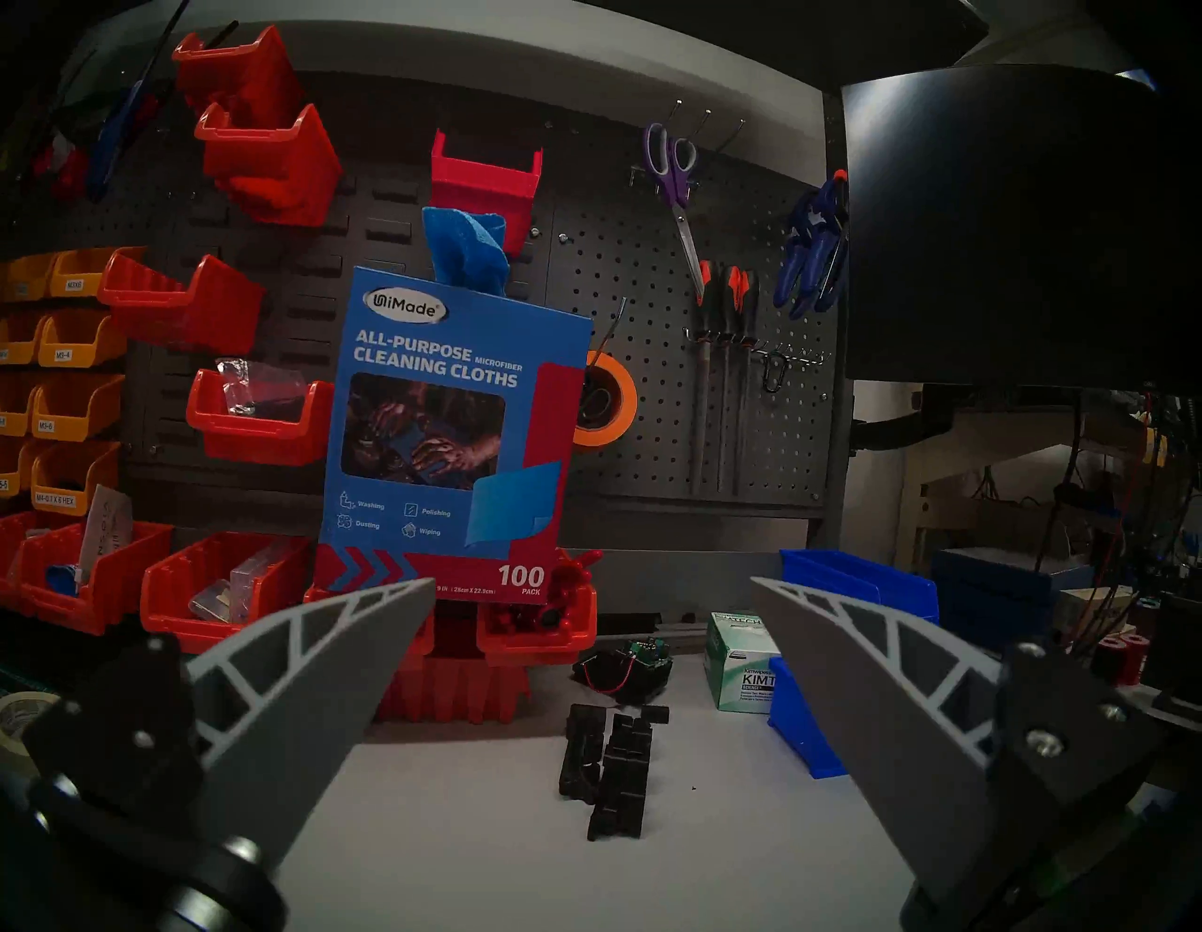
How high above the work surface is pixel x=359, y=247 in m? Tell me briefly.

Pixel x=359, y=247 is 0.491 m above the work surface.

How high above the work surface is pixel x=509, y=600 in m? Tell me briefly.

Measured up from the work surface, pixel x=509, y=600 is at 0.153 m.

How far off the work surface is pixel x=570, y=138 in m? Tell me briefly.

Measured up from the work surface, pixel x=570, y=138 is at 0.682 m.

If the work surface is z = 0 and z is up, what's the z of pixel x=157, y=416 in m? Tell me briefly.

Relative to the work surface, the height of pixel x=157, y=416 is 0.278 m.

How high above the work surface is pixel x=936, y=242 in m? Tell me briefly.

Relative to the work surface, the height of pixel x=936, y=242 is 0.518 m.

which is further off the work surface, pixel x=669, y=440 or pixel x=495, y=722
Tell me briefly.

Of pixel x=669, y=440 and pixel x=495, y=722, pixel x=669, y=440 is higher.

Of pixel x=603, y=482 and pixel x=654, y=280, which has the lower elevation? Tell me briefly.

Of pixel x=603, y=482 and pixel x=654, y=280, pixel x=603, y=482 is lower.

